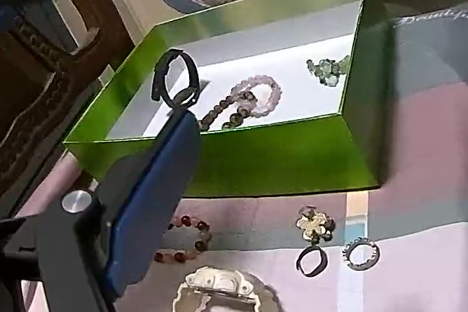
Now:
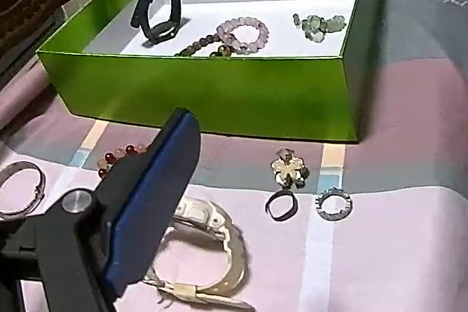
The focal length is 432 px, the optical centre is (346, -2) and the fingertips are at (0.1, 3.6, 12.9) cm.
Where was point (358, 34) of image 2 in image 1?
[363, 76]
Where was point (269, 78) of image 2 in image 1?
[283, 136]
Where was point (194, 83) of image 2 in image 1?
[216, 151]
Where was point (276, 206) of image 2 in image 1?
[306, 262]
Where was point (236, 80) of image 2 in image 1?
[253, 143]
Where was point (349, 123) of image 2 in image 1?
[367, 169]
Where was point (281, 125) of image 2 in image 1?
[302, 181]
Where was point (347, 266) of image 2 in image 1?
out of view
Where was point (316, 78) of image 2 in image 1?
[329, 128]
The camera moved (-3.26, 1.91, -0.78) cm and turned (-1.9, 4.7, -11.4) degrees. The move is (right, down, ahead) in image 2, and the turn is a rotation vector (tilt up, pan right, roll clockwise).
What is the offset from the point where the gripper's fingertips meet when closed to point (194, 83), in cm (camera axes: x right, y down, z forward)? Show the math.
In image 1: (216, 151)
Lens distortion: too large to triangulate
Estimated depth ~ 28.0 cm
Right of the camera ~ -10.4 cm
Down from the camera ~ 5.8 cm
Offset = (right, down, depth) - fingertips = (-10.4, 5.8, 28.0) - (0.1, 3.6, 12.9) = (-10.5, 2.2, 15.1) cm
If I closed now, would that point be between the fingertips? no
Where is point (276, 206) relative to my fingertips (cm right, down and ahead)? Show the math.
In image 1: (306, 262)
Lens distortion: too large to triangulate
Estimated depth ~ 24.6 cm
Right of the camera ~ -4.4 cm
Down from the camera ~ 13.0 cm
Offset = (right, down, depth) - fingertips = (-4.4, 13.0, 24.6) - (0.1, 3.6, 12.9) = (-4.5, 9.4, 11.7) cm
If I closed now, would that point be between the fingertips? no
